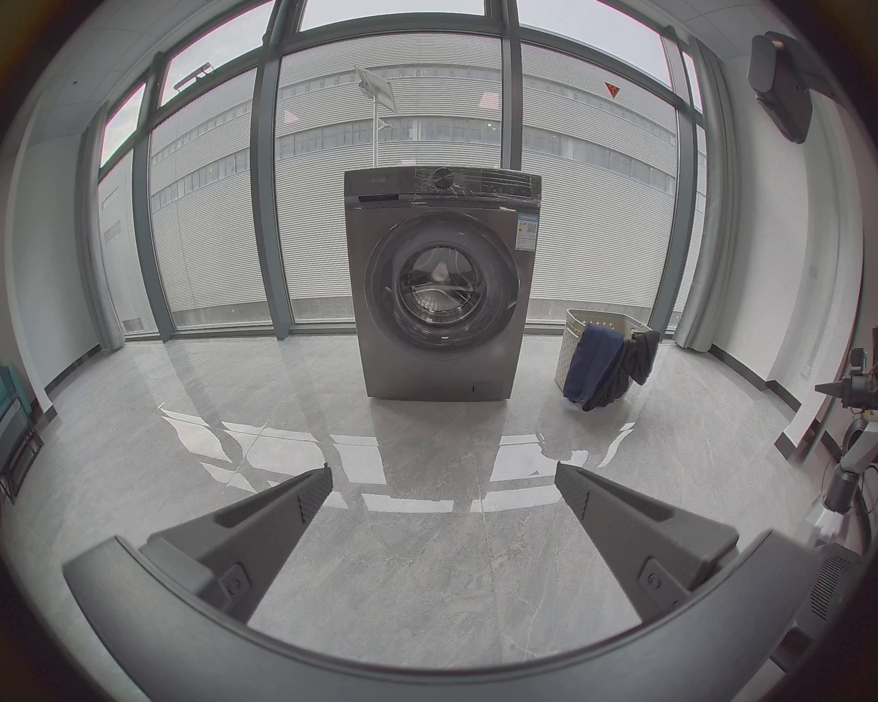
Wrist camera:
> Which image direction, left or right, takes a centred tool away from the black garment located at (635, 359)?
left
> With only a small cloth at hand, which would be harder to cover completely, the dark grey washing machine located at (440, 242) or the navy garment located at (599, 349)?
the dark grey washing machine
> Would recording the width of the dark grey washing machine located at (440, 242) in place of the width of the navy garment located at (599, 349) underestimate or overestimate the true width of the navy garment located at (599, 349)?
overestimate
